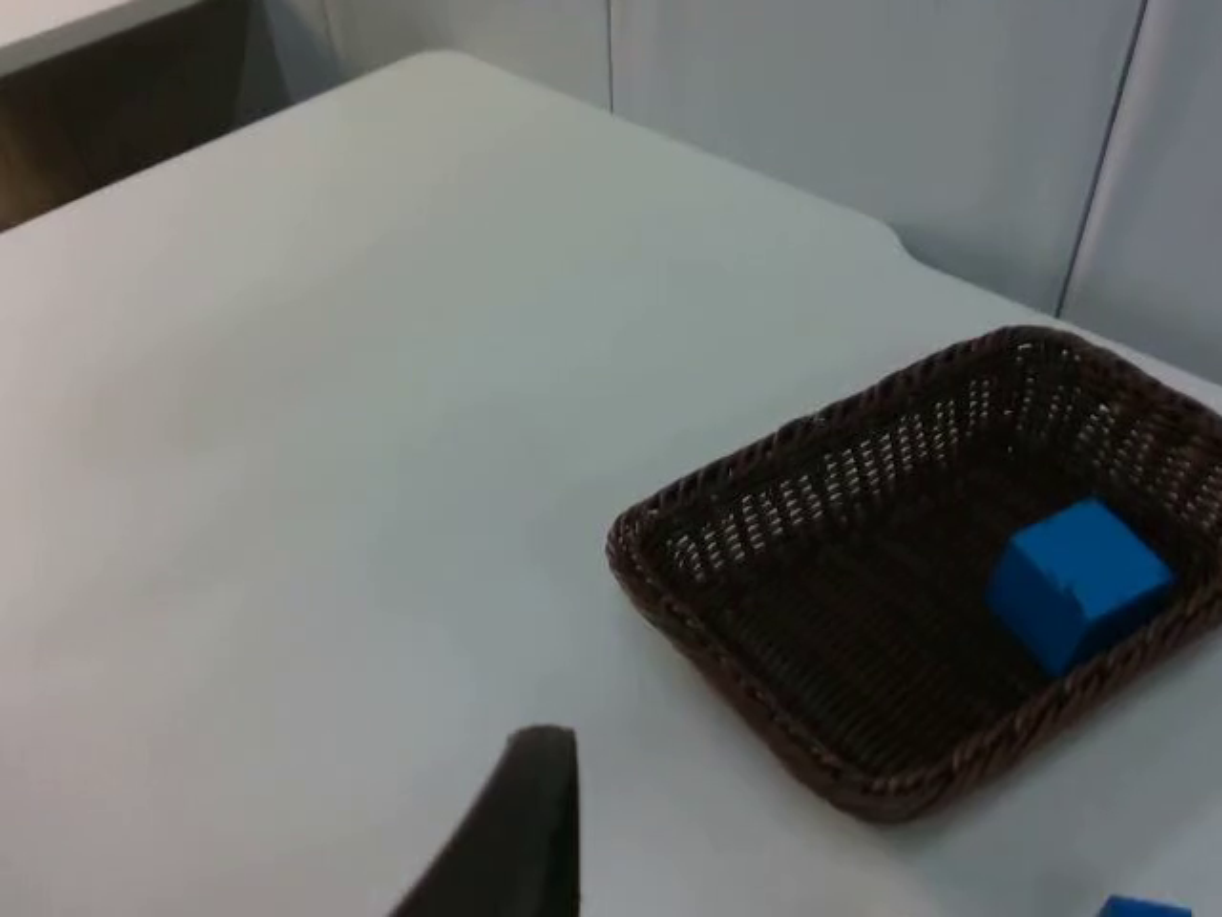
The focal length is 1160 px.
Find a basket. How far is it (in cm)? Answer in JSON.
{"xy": [936, 566], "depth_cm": 57.1}
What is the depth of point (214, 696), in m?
0.544
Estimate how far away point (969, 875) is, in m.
0.471
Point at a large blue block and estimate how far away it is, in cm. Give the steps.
Location: (1077, 577)
Opposite edges: (1016, 637), (1132, 531)
Size in the image = √((1132 - 1016)² + (637 - 531)²) = 157 px
Real size ≈ 6.7 cm
Distance = focal length · real size / size in the image = 1160 · 6.7 / 157 = 49.5 cm
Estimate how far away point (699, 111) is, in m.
0.883
